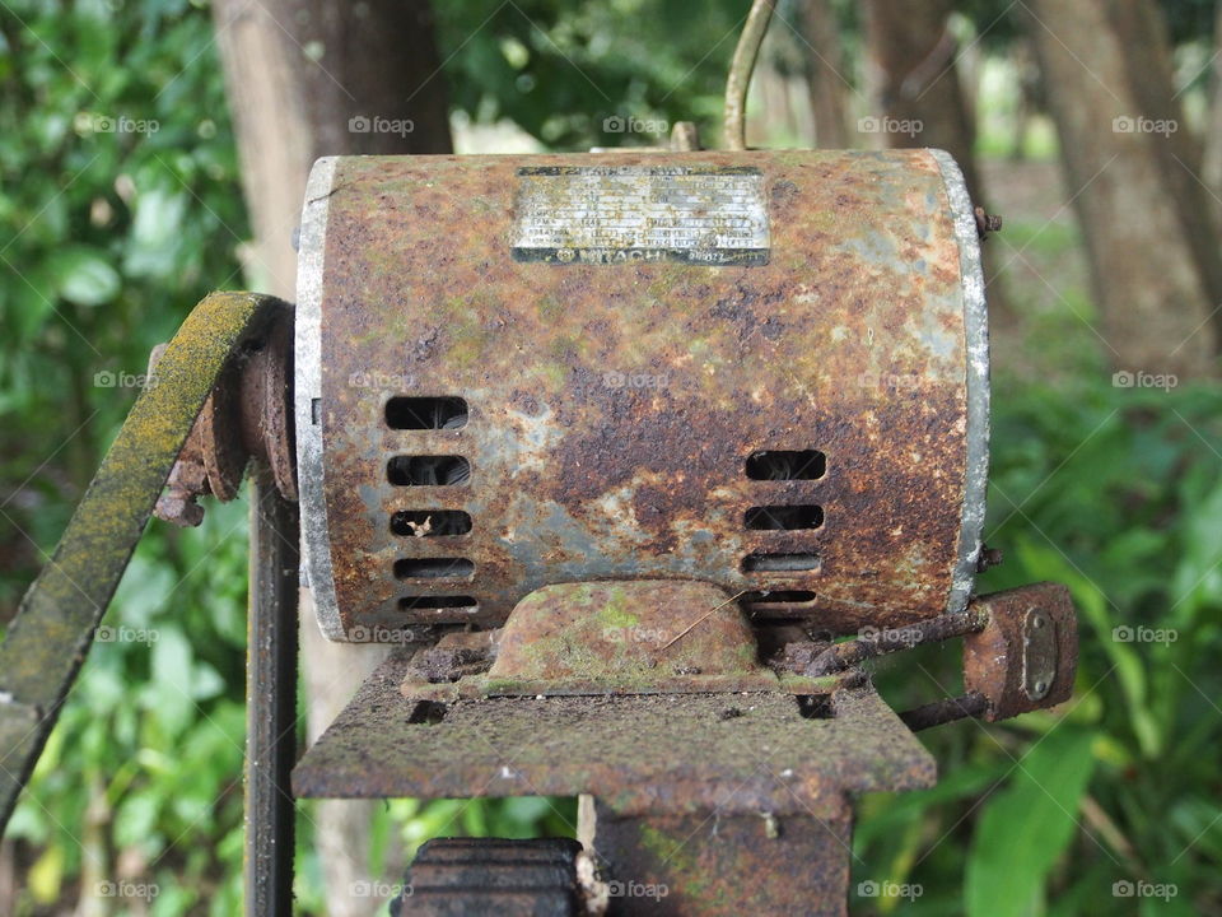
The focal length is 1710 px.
Compute the depth of the vent grille at [432, 517] in camera coordinates. Tell me briefly.
Maybe 60 centimeters.
How far back from the lens is the cylindrical motor housing at [642, 385]? Tell me briefly.
It's about 58 centimeters away.
Looking at this photo, what's the depth of the metal nameplate at [640, 214]? Tell me briefly.
Somewhere near 60 centimeters.
depth from camera for the rusty support post at [895, 641]
Tell me briefly.
Looks like 60 centimeters.
From the camera, how far is the spot at pixel [600, 557]? Tell me briefly.
Somewhere near 60 centimeters.
Not the pixel distance, the real one: how far is the cylindrical motor housing at [642, 385] from the rusty support post at [895, 641]? Tell me briefly.
About 13 centimeters, straight-line.
